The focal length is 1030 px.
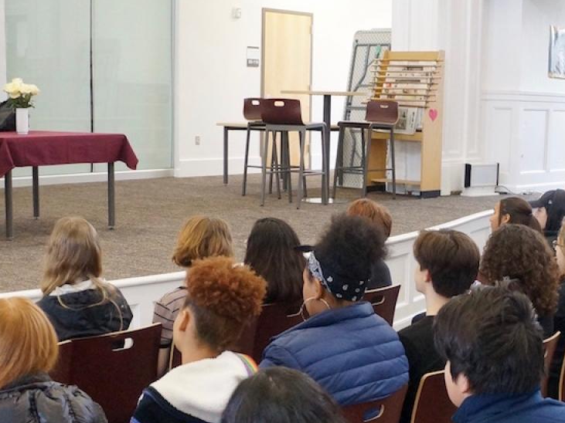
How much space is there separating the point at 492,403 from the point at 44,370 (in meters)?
0.92

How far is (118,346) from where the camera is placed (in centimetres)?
323

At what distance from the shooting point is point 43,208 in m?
9.27

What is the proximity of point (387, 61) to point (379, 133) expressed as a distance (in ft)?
2.63

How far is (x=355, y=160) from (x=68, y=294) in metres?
8.80

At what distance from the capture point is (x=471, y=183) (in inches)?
445

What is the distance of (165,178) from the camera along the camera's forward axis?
1226cm

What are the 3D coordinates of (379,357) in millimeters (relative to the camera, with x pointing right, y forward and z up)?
(245, 2593, -370)

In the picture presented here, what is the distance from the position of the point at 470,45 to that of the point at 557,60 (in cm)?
127

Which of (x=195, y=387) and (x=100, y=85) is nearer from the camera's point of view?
(x=195, y=387)

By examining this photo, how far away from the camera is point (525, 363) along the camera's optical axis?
71.1 inches

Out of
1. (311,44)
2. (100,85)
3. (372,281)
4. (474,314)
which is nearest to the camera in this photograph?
(474,314)

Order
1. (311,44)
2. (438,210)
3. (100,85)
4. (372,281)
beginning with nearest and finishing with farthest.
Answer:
(372,281) < (438,210) < (100,85) < (311,44)

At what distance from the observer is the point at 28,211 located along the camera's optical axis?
30.0ft

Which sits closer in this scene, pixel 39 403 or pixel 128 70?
pixel 39 403

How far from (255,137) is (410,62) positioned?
3180 mm

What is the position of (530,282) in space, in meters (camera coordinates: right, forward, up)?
(0.78, 3.19, -0.22)

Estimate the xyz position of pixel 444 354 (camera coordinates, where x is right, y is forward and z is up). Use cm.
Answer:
(31, 192, -27)

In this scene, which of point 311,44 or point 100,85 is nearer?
point 100,85

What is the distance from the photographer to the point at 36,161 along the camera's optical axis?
7.29 m

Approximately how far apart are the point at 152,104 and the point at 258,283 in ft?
32.9

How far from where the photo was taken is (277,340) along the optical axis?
2.56m

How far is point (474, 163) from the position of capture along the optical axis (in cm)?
1140
